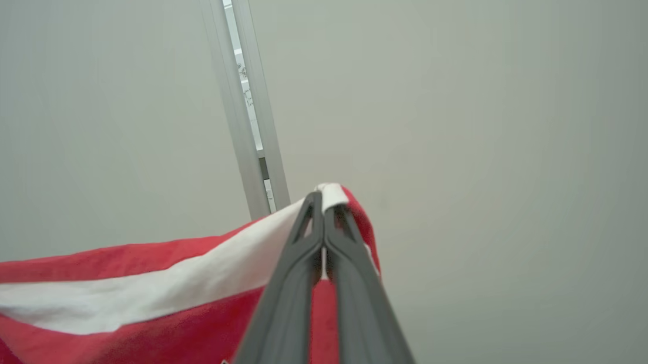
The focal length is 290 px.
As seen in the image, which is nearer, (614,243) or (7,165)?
(614,243)

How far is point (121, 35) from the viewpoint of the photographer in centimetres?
54.3

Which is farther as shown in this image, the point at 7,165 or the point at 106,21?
the point at 7,165

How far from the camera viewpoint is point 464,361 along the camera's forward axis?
55.4 centimetres

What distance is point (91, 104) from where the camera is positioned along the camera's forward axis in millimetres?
572

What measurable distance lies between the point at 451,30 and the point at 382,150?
8.94 inches

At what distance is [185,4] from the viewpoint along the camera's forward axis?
20.52 inches

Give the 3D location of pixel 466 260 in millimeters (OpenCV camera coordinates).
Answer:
(256, 142, 527)

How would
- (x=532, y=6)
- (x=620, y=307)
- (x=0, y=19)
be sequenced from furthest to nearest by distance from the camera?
(x=0, y=19) > (x=620, y=307) > (x=532, y=6)

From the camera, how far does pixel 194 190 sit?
0.572 metres

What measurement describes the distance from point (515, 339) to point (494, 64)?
492 millimetres

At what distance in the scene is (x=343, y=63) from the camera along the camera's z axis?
50.5 centimetres

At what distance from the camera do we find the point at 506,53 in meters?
0.473

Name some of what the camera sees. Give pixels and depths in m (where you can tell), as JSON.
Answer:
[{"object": "garment", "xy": [114, 312]}, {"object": "metal joint strip", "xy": [239, 103], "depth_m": 0.542}]

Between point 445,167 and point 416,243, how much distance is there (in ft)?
0.481

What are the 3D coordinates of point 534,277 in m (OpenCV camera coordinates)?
(0.373, 0.170, 0.518)

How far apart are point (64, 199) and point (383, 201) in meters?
0.689

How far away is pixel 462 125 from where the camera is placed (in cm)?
49.7
